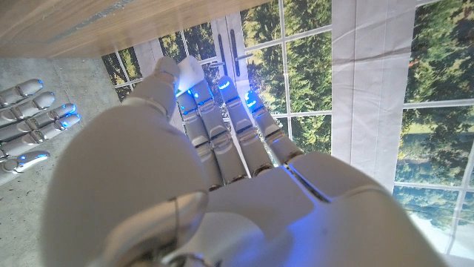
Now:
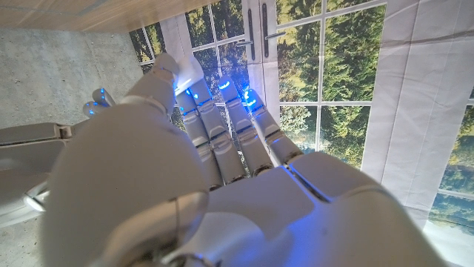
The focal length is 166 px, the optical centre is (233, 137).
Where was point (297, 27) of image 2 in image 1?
[262, 49]
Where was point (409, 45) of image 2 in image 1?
[353, 63]
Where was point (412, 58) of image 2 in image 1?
[357, 73]
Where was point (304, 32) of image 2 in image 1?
[268, 53]
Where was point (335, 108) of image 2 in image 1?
[302, 118]
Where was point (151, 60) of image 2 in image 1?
[126, 82]
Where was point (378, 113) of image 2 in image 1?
[338, 120]
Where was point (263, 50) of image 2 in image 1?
[234, 69]
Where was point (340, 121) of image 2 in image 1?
[308, 129]
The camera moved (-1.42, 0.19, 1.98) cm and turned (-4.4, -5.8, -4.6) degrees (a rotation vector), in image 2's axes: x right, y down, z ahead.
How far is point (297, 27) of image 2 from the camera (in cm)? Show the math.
In image 1: (262, 49)
Lens distortion: small, but non-square pixels can throw off triangulation
Depth by eye: about 43.0 cm
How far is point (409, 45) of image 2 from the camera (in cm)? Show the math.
In image 1: (353, 63)
Lens distortion: small, but non-square pixels can throw off triangulation
Depth by eye: about 34.1 cm
